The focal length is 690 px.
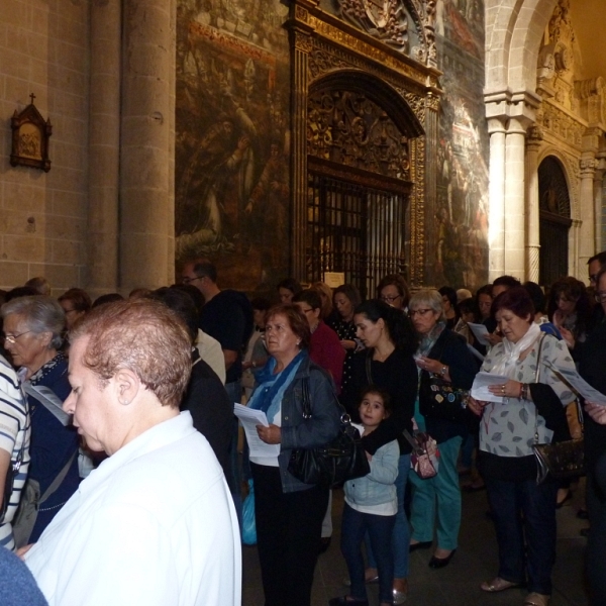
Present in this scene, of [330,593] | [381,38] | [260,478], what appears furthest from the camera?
[381,38]

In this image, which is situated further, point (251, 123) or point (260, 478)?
point (251, 123)

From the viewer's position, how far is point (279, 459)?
3266 mm

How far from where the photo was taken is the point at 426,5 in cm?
1318

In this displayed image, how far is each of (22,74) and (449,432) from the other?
5090 mm

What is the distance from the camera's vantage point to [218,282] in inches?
337

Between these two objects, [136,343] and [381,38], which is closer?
[136,343]

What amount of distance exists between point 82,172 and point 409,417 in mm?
4752

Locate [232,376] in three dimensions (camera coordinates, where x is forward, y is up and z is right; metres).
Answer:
(5.47, -0.58, -0.55)

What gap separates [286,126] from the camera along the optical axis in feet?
32.2

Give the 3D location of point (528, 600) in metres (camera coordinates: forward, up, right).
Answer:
(3.80, -1.63, 1.24)

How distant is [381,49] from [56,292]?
25.6ft

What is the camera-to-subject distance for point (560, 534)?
16.9 ft

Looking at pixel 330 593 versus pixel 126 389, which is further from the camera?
pixel 330 593

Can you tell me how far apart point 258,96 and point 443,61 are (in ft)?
20.3

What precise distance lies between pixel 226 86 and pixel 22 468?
7209mm

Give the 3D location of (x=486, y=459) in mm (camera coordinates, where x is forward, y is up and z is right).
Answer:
(3932, -884, 1039)

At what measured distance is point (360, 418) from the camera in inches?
154

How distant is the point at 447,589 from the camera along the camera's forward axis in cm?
418

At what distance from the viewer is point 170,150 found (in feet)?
25.0

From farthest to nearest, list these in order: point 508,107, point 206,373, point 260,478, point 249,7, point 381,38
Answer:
point 508,107
point 381,38
point 249,7
point 260,478
point 206,373

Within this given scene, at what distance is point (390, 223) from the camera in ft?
42.6

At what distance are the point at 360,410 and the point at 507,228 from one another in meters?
13.0
